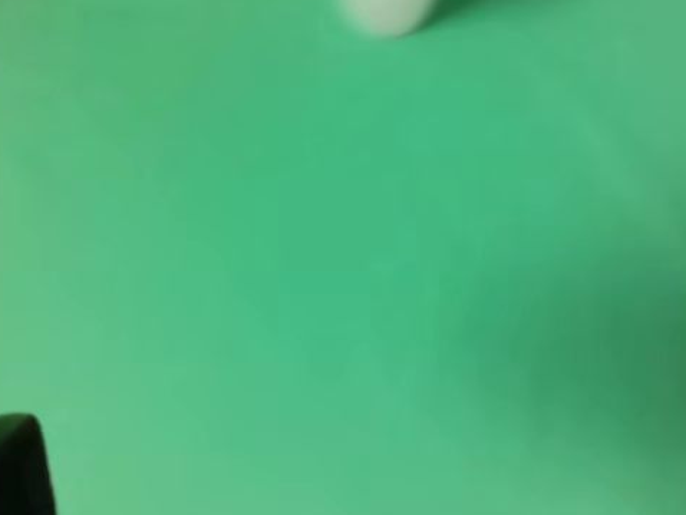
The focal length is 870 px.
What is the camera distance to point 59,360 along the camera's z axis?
1.393 feet

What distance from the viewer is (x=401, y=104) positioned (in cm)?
44.4

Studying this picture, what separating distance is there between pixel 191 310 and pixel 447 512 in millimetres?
158

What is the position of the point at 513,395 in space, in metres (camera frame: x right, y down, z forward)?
(0.084, 0.068, 0.430)

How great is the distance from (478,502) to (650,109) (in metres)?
0.220

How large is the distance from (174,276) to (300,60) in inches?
4.97

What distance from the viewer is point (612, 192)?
0.444 meters

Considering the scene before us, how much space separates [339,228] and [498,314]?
0.297 feet

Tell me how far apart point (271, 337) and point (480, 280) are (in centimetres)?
10.8

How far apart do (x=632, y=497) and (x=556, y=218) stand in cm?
14.1

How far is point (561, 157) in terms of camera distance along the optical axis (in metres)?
0.445

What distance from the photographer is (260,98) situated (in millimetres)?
444

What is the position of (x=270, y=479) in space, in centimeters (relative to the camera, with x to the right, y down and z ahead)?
(-3.5, 10.7, 42.7)

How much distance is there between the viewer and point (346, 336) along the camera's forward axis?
431 millimetres

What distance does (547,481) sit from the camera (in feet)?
1.394

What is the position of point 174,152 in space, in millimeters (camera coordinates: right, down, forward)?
(-85, -53, 441)

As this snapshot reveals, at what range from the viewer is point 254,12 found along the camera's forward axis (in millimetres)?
447

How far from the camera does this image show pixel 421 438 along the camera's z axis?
426mm
